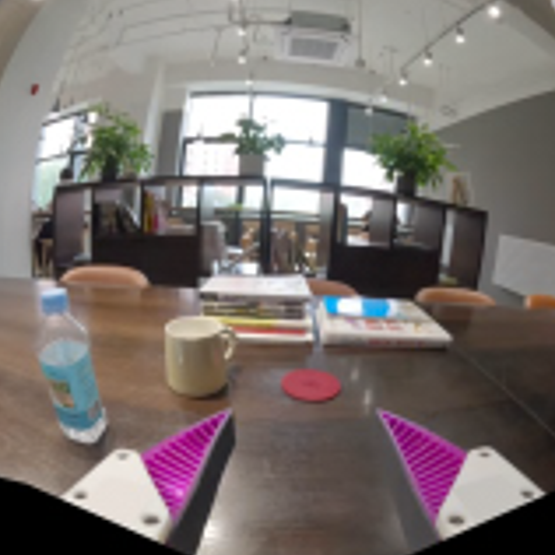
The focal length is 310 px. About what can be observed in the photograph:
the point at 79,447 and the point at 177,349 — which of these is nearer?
the point at 79,447

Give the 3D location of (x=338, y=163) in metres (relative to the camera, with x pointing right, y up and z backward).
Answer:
(1.222, 2.355, -5.911)

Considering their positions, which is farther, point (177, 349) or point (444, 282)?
point (444, 282)

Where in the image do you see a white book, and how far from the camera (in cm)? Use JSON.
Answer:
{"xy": [381, 321], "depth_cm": 63.8}

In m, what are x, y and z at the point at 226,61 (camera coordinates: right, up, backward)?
(-1.102, 4.343, -4.955)

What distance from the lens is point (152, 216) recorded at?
1.694 m

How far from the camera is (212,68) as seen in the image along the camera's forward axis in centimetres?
499.2

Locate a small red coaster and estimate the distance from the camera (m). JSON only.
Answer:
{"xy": [314, 388], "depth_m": 0.421}

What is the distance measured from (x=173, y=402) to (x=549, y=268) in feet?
12.443

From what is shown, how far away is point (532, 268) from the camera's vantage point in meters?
2.723

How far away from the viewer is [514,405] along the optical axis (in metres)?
0.341

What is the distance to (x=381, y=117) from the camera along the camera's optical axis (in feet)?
18.753

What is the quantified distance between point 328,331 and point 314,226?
5.342 meters

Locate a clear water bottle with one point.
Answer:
(72, 370)

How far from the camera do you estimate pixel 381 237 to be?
1.866 meters

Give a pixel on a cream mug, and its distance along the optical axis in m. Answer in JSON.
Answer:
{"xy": [198, 356], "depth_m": 0.380}

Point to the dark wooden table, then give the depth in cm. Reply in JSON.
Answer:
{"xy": [293, 465], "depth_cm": 27.2}

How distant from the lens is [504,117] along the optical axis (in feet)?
10.373

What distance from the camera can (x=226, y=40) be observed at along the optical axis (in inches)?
161.63

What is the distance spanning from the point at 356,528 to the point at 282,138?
196.9 cm

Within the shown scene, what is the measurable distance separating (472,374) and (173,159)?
6.383 metres
